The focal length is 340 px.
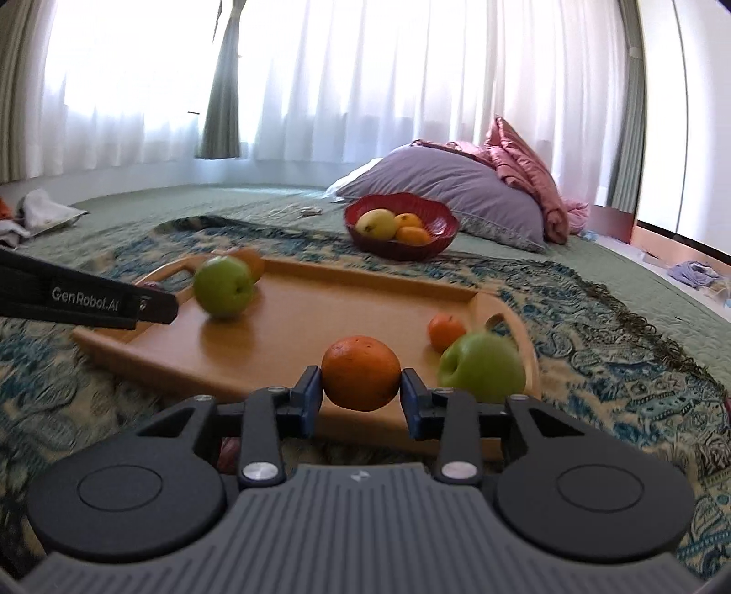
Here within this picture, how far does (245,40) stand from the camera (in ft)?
4.766

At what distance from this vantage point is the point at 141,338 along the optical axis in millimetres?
249

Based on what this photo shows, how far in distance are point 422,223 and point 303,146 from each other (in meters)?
1.270

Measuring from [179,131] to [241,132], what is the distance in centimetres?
37.8

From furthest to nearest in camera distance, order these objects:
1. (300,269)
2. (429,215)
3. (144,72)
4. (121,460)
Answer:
1. (144,72)
2. (429,215)
3. (300,269)
4. (121,460)

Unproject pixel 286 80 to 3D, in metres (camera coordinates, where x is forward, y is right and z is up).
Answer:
(1.537, -0.410, 1.132)

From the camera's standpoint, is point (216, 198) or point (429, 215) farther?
point (216, 198)

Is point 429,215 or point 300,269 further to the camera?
point 429,215

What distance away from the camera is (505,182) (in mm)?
947

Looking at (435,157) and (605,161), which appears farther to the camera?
(605,161)

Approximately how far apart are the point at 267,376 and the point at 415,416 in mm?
163

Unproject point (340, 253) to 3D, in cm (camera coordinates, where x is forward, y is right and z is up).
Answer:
(54.2, -3.6, 6.1)

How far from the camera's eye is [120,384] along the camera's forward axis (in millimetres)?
198

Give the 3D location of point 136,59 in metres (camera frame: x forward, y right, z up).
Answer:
(0.964, -0.983, 1.011)

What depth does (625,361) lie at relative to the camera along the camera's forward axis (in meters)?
0.293

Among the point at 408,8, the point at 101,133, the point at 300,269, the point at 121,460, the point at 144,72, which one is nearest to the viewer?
the point at 121,460

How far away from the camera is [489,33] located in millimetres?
1247

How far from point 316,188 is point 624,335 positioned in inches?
61.68

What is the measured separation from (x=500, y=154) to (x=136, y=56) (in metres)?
1.564

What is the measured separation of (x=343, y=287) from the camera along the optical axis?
15.74 inches

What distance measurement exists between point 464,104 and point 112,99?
1.594 meters

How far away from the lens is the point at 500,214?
2.838ft

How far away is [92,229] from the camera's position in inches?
23.72
